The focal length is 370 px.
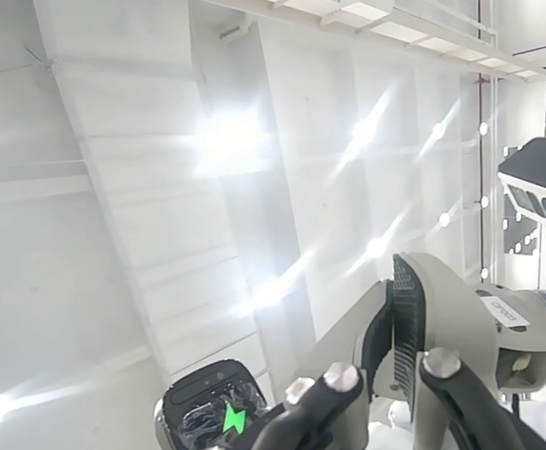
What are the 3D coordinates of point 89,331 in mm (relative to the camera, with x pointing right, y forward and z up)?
(-1408, 3504, -911)

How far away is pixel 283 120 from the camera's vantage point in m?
4.07

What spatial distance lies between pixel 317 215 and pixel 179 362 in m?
2.08

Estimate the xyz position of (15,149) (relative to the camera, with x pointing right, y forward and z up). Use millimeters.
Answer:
(-1596, 3192, 447)

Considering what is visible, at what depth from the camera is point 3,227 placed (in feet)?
10.53

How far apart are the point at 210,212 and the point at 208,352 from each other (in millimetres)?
1355

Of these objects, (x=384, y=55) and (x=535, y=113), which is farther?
(x=535, y=113)

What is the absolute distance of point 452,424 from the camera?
7.2cm

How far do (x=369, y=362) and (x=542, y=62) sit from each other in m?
8.01

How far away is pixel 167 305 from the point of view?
3502 mm

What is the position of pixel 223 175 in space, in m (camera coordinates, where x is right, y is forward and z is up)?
(-0.397, 3.814, 0.431)

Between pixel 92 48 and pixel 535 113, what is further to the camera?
pixel 535 113

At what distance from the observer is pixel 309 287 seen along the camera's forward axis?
4323 millimetres

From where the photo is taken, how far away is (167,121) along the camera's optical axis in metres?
3.47

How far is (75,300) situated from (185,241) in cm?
90.3

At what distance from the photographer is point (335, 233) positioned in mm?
4623

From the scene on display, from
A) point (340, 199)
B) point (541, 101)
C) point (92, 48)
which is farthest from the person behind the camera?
point (541, 101)

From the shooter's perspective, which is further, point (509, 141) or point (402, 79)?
point (509, 141)

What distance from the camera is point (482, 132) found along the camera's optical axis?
21.406 feet

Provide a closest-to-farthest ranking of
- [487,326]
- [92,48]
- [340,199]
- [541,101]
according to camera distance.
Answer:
1. [487,326]
2. [92,48]
3. [340,199]
4. [541,101]

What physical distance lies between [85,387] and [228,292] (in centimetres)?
133.4

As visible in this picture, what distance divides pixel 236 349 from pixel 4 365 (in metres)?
1.64

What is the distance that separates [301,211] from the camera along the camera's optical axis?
13.708ft
